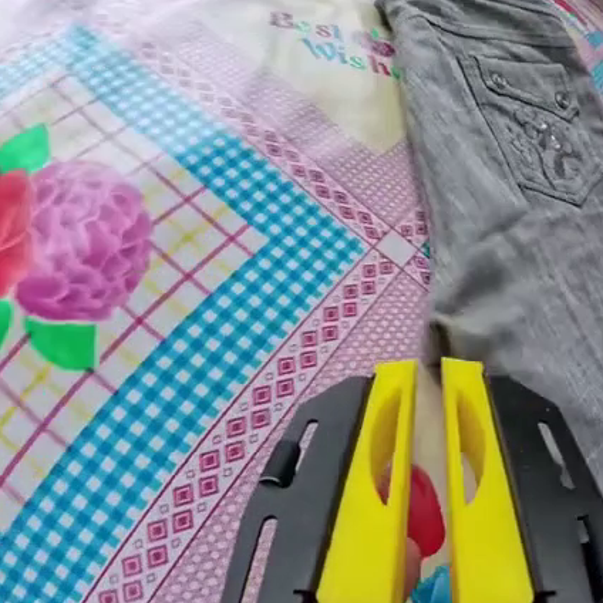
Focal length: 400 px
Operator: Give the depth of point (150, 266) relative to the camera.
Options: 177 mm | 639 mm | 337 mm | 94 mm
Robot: 177 mm
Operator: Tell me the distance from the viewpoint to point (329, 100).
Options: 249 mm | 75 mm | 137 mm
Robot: 249 mm
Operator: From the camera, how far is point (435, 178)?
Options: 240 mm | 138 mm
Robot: 240 mm
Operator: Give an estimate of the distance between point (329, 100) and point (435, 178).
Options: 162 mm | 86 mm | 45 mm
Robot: 86 mm
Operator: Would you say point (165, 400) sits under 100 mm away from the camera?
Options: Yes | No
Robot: No
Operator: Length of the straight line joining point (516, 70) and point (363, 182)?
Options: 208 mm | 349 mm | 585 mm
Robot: 208 mm
